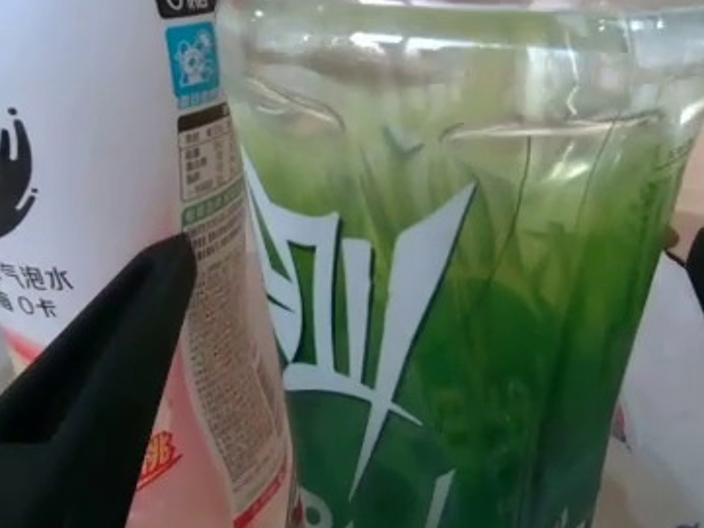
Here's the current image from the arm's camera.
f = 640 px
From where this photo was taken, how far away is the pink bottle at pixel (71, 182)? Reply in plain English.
As far as I can tell, the pink bottle at pixel (71, 182) is 10.2 cm from the camera.
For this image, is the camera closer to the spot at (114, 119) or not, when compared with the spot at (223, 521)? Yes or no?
Yes
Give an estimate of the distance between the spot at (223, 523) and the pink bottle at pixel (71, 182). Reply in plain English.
Going straight from the spot at (223, 523) to the pink bottle at pixel (71, 182) covers 9.3 cm.
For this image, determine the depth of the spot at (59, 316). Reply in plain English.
Looking through the camera, the spot at (59, 316) is about 11.6 cm away.
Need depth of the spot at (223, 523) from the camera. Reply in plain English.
As far as I can tell, the spot at (223, 523) is 15.6 cm from the camera.
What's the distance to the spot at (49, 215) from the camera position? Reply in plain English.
Looking through the camera, the spot at (49, 215) is about 10.4 cm away.
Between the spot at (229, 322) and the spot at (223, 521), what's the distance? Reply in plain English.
The estimated distance from the spot at (223, 521) to the spot at (229, 322) is 5.2 cm.
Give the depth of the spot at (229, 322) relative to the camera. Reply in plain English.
The spot at (229, 322) sits 13.9 cm from the camera.
